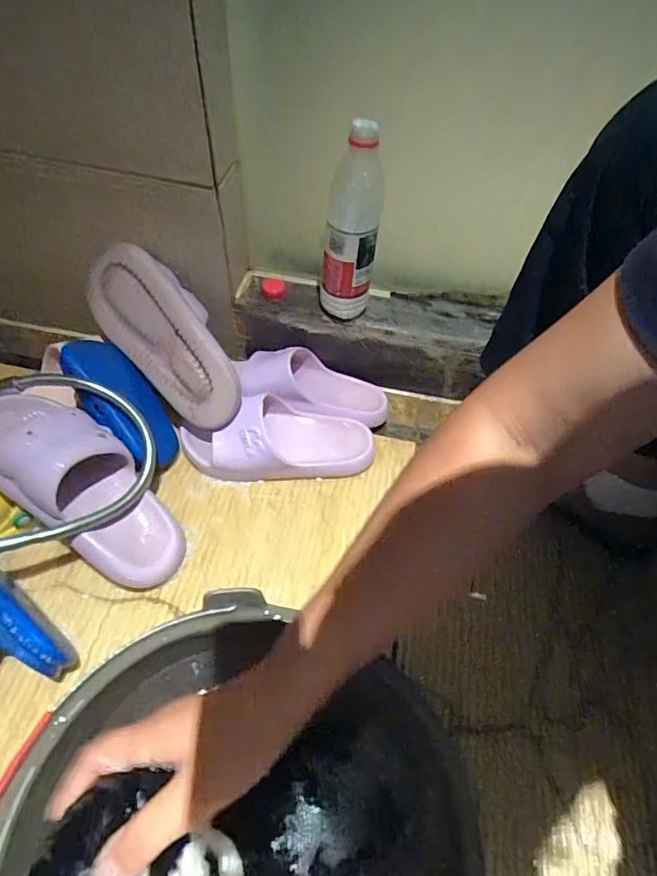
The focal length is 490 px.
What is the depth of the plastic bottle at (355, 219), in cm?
56.0
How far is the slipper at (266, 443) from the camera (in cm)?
61.5
